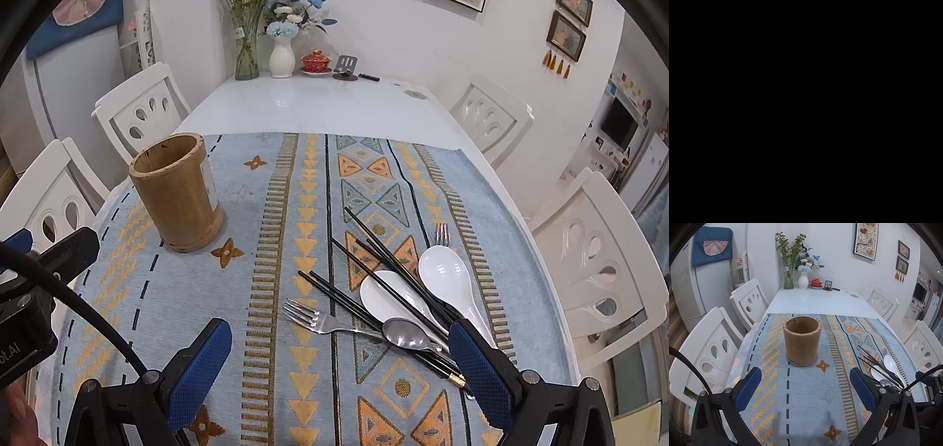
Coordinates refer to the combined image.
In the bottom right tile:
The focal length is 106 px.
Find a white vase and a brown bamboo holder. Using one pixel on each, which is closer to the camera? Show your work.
White vase: at (803, 281), depth ≈ 84.1 cm
Brown bamboo holder: at (802, 341), depth ≈ 23.9 cm
Depths: 23.9 < 84.1
Closer: brown bamboo holder
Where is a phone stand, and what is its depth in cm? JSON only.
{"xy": [828, 285], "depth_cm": 88.6}
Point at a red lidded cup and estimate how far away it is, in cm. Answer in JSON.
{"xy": [816, 282], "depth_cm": 86.4}
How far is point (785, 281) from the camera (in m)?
0.85
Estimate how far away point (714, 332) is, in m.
0.27
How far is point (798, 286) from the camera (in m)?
0.94
